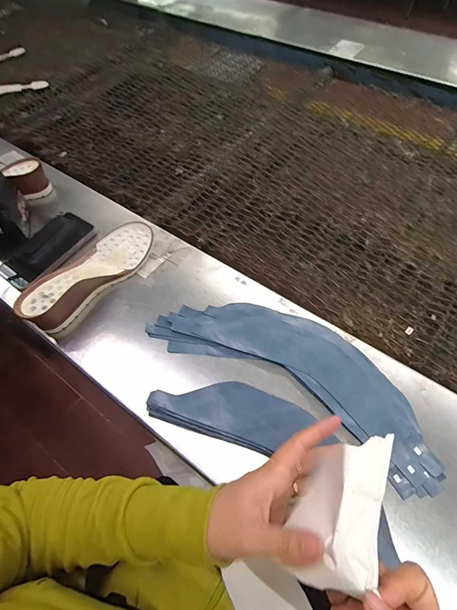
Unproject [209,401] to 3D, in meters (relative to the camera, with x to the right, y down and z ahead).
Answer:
(-0.023, 0.120, 0.397)

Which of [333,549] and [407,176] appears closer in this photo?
[333,549]

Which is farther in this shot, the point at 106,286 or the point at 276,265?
the point at 276,265

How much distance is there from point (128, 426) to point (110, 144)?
0.889 m

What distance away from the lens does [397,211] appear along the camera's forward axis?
62.0 cm

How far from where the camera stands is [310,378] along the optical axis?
0.410 meters

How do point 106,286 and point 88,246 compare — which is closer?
point 106,286

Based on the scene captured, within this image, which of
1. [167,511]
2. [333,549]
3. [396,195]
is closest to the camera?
[333,549]

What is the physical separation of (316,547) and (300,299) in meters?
0.365

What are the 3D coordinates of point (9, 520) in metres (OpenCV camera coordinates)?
(-0.194, 0.191, 0.283)

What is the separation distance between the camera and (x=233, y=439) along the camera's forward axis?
375 mm

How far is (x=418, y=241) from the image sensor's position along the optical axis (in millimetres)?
573

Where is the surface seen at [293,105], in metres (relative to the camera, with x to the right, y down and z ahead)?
(0.167, -0.511, 0.818)

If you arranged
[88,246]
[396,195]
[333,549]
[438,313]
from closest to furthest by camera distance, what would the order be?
[333,549] → [438,313] → [88,246] → [396,195]

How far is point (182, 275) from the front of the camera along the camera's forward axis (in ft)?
1.720

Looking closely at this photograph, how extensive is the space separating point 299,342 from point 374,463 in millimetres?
212

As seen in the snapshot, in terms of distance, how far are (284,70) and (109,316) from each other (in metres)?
0.856

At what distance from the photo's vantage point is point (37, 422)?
4.186 ft

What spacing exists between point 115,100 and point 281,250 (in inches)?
26.02

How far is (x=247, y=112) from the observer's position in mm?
805

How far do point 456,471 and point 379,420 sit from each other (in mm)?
94

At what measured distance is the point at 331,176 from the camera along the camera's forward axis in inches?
26.72

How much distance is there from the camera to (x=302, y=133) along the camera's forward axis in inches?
29.50
